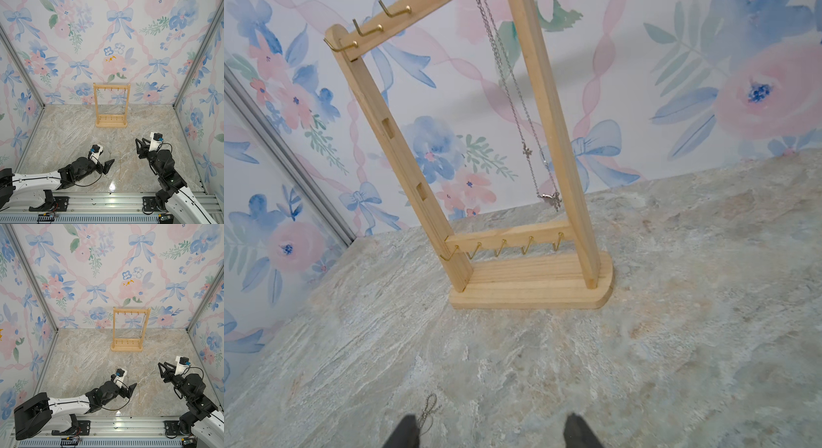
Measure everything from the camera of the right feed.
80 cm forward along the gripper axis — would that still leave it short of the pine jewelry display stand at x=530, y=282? no
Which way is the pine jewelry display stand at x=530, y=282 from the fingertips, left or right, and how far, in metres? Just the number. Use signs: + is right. +0.045
